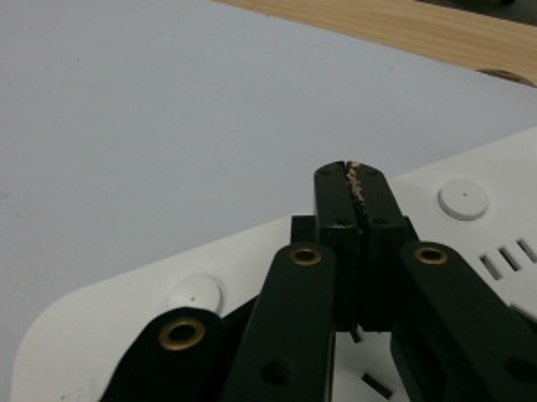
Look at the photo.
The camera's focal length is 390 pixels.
1. open gripper how much for the round white button at <464, 200>?
1.4cm
2. i need the depth for the round white button at <464, 200>
(1) 23.5cm
(2) 11.8cm
(2)
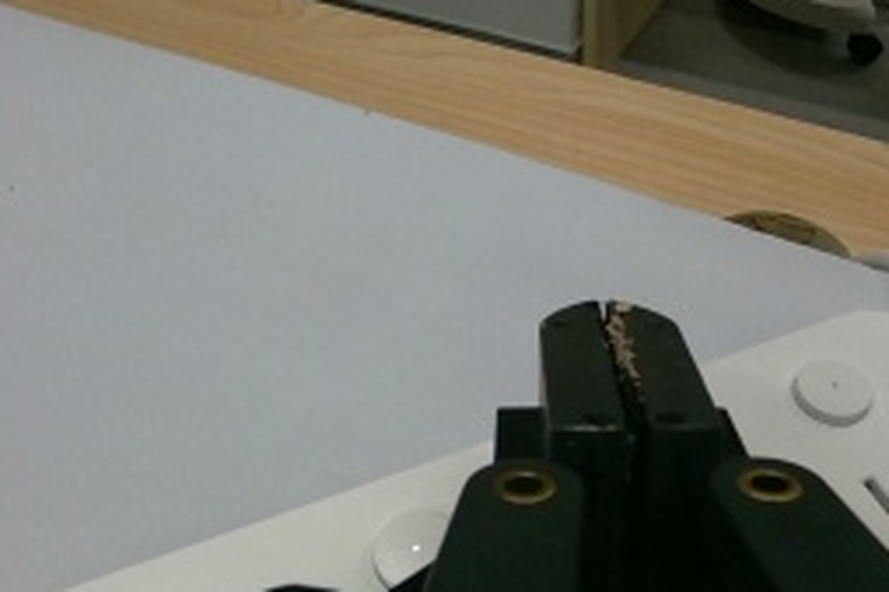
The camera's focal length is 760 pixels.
3. i need the depth for the round white button at <834, 390>
(1) 57.2cm
(2) 14.6cm
(3) 28.9cm
(4) 113.3cm
(2)
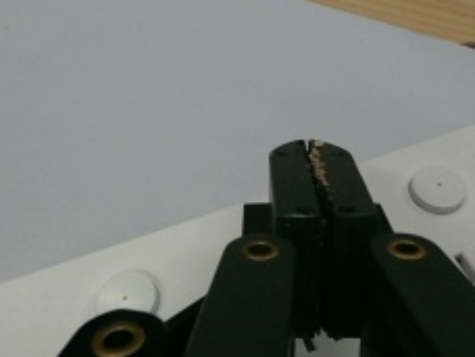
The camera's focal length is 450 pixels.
4. i need the depth for the round white button at <438, 188>
(1) 21.0cm
(2) 12.0cm
(2)
